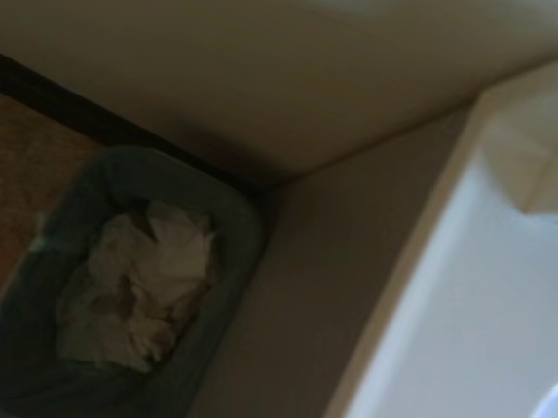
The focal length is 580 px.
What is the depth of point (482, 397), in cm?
32.8
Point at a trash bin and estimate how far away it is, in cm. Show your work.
Position in the image: (22, 381)
Edge pixels: (24, 258), (213, 349)
Size in pixels = √((213 − 24)² + (349 − 258)²) = 210 px
Physical size ≈ 26.7 cm
Depth = focal length × physical size / size in pixels = 580 × 26.7 / 210 = 73.7 cm
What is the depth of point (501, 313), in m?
0.335
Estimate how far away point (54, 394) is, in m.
0.802
